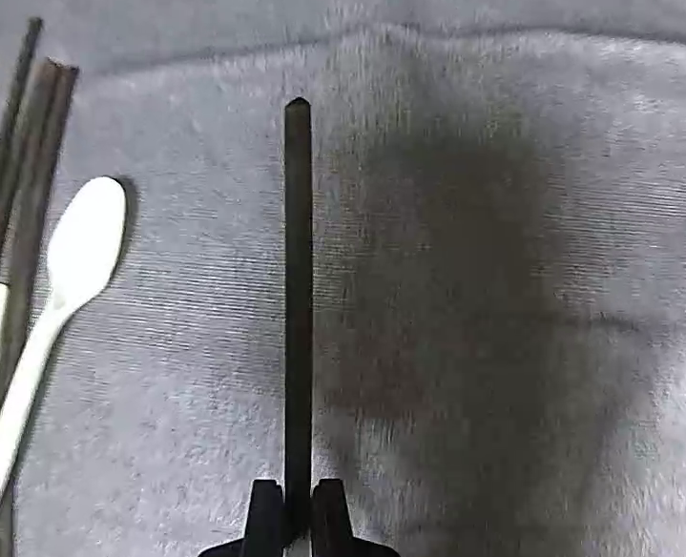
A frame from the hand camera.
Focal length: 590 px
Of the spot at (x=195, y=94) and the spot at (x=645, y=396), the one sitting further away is the spot at (x=195, y=94).
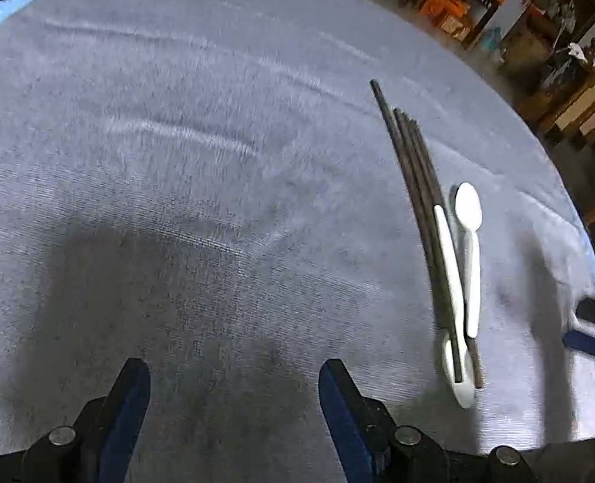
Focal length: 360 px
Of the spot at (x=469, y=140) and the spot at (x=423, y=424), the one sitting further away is the spot at (x=469, y=140).
